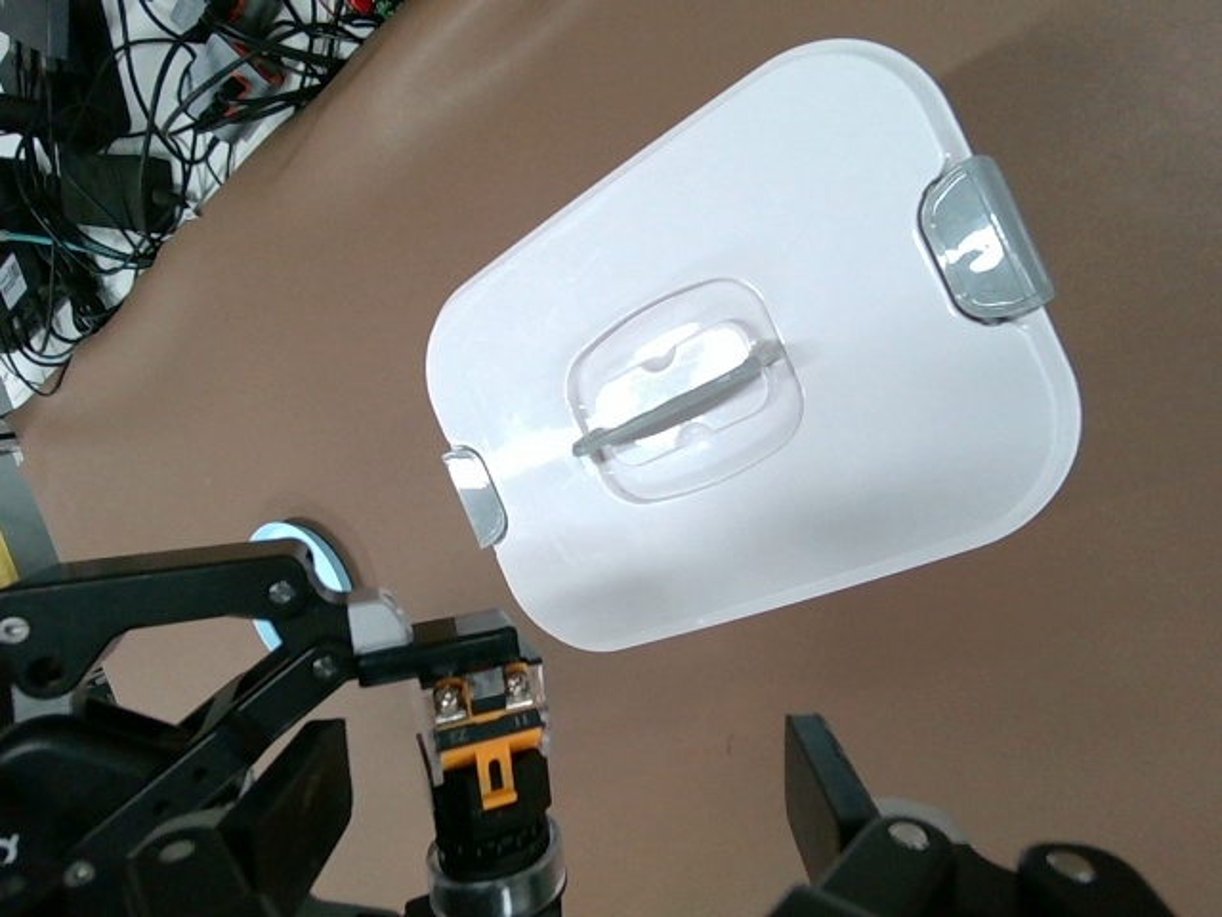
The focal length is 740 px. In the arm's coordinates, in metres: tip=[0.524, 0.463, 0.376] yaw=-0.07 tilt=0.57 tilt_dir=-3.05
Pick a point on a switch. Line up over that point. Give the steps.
Switch: at (487, 753)
Spot straight below the gripper: (841, 502)
Offset right in the image ≈ -0.060 m
Offset up in the image ≈ -0.047 m
Image right, in the arm's axes = (cos(yaw), sin(yaw)) = (cos(-0.07), sin(-0.07)) = (0.998, -0.070)
Image up, in the arm's axes = (-sin(yaw), cos(yaw)) = (0.070, 0.998)
Move = offset right × image right + offset up × image up = -0.060 × (0.998, -0.070) + (-0.047) × (0.070, 0.998) = (-0.063, -0.043) m
Target = tip + move = (0.524, 0.463) + (-0.063, -0.043) = (0.461, 0.420) m
Length of the move = √((-0.063)² + (-0.043)²) = 0.076 m
Already lined up (within 0.02 m)? 0.076 ≥ 0.02, so no
